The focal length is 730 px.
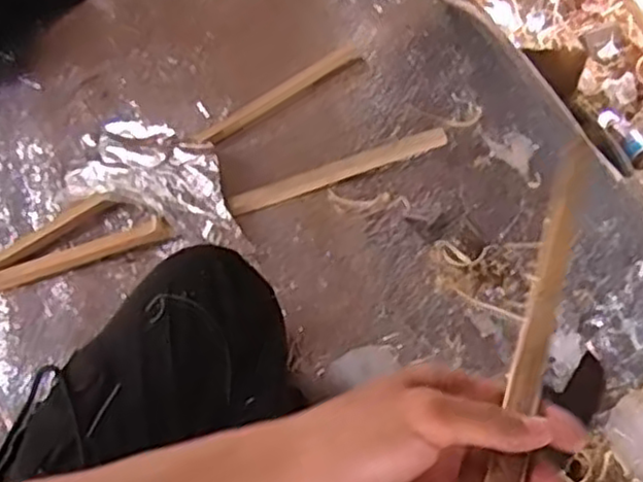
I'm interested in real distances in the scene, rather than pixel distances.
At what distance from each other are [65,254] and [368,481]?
1.779ft

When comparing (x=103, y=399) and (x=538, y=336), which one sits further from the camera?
(x=103, y=399)

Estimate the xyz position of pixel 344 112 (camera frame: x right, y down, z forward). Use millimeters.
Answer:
(27, -150, 854)

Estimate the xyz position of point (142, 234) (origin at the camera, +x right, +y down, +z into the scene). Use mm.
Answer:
(-191, -7, 791)

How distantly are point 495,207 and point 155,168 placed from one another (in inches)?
14.69

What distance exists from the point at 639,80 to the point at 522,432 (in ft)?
5.402

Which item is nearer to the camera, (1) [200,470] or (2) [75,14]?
(1) [200,470]

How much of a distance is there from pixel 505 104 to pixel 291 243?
1.022 feet

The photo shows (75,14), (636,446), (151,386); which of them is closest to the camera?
(151,386)

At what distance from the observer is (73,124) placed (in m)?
0.889

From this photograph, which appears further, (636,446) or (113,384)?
(636,446)

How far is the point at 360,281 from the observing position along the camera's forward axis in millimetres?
741

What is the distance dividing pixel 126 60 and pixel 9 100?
5.92 inches

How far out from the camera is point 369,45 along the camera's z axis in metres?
0.929

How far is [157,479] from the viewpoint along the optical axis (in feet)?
1.166

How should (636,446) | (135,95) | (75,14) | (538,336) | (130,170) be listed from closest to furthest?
(538,336), (636,446), (130,170), (135,95), (75,14)

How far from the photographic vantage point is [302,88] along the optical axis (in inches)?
34.47

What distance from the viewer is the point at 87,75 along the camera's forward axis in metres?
0.930

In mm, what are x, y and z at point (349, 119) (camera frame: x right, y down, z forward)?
(33, -141, 850)

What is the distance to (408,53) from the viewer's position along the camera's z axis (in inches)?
35.77

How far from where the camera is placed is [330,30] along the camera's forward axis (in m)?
0.953

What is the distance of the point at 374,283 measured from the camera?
739 millimetres

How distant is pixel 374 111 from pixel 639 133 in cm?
107.5
